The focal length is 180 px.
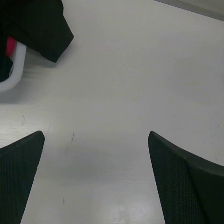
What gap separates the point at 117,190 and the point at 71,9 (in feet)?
1.408

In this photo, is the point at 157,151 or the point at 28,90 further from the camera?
the point at 28,90

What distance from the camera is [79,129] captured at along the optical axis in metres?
0.393

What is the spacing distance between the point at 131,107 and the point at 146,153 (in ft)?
0.377

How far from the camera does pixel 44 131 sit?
1.201 feet

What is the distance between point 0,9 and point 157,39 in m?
0.379

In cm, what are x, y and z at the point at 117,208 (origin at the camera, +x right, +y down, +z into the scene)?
(1.2, 21.2, 40.0)

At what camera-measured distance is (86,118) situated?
1.320 ft

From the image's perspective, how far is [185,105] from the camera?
0.510m

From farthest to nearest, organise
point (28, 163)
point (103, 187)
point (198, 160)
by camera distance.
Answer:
point (103, 187) → point (28, 163) → point (198, 160)

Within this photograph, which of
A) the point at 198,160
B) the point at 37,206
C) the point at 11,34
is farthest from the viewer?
the point at 37,206

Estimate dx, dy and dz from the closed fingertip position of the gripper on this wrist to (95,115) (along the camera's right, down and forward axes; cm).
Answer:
(-2.3, -1.0, 26.2)

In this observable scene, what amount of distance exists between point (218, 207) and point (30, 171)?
10.8 centimetres

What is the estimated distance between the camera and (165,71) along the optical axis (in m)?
0.501

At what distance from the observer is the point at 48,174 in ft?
1.171

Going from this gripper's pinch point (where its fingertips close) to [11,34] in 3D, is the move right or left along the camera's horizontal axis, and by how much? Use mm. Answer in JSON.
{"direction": "left", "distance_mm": 142}

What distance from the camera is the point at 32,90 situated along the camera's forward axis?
0.368 meters

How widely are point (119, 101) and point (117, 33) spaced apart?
6.83 inches

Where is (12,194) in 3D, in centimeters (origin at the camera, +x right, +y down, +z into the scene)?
(-5.4, 4.5, 9.6)

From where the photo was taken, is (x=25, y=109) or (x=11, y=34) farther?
(x=25, y=109)

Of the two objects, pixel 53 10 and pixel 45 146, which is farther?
pixel 45 146

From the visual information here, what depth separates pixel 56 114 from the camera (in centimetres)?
37.9

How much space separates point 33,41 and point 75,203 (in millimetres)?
316

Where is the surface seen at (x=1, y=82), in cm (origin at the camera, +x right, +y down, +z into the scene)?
(-17.4, -4.7, 27.7)

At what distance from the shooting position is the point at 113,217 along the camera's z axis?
39.4 cm

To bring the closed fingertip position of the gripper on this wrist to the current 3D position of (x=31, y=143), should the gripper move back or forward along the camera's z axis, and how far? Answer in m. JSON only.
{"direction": "back", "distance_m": 0.027}

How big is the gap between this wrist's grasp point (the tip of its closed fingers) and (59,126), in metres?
0.249
